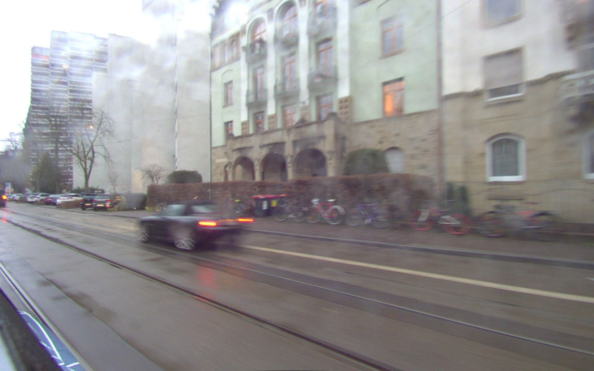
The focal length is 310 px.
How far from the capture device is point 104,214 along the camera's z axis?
76.0 ft

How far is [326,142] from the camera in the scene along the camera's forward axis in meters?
17.4

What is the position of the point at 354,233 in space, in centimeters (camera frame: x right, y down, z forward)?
(200, 156, 999)

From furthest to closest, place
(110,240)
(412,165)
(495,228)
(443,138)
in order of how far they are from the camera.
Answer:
1. (412,165)
2. (443,138)
3. (110,240)
4. (495,228)

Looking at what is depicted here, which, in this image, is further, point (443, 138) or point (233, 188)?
point (233, 188)

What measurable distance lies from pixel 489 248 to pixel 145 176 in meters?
37.9

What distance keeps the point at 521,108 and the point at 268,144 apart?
13.6 m

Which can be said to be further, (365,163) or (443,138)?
(443,138)

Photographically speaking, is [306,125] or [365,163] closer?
[365,163]

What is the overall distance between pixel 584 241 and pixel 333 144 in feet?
37.2

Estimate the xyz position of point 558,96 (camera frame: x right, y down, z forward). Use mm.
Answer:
(10534, -3379, 12225)

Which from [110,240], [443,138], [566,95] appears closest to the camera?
[110,240]

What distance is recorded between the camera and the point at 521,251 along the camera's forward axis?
827cm

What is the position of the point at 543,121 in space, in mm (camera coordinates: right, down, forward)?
(10407, -2528, 12797)

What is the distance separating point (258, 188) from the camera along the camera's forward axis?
17.4 m

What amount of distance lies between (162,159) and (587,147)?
3889 centimetres

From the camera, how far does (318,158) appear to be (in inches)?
820

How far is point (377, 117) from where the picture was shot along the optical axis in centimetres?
1762

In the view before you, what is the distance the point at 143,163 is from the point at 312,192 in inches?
1250

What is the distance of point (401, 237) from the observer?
29.1 ft

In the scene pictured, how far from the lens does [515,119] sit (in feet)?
44.0

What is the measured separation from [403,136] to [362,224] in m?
7.27

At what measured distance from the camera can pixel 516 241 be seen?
8.14 metres
